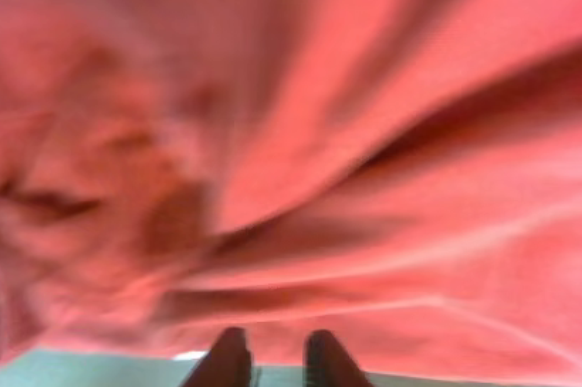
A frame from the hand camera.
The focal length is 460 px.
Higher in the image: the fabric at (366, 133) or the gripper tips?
The fabric at (366, 133).
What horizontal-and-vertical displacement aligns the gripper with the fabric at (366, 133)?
3.0 centimeters right, 2.2 centimeters up.
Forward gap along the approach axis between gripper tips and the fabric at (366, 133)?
7.4 centimeters.
